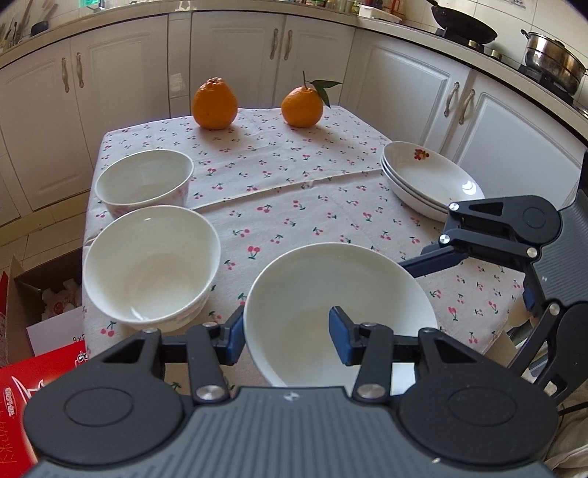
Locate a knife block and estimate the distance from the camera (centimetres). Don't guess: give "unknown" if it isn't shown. unknown
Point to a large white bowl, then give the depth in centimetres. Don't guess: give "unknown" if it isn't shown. <342, 294>, 18.2 centimeters
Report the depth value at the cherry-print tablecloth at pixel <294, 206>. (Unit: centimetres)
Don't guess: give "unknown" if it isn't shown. 32.8
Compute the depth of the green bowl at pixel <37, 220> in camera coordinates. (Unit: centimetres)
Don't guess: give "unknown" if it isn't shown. unknown
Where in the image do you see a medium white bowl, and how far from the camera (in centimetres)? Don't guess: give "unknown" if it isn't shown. <147, 265>, 22.0 centimeters
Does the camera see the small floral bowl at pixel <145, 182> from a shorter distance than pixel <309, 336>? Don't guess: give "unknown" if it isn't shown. no
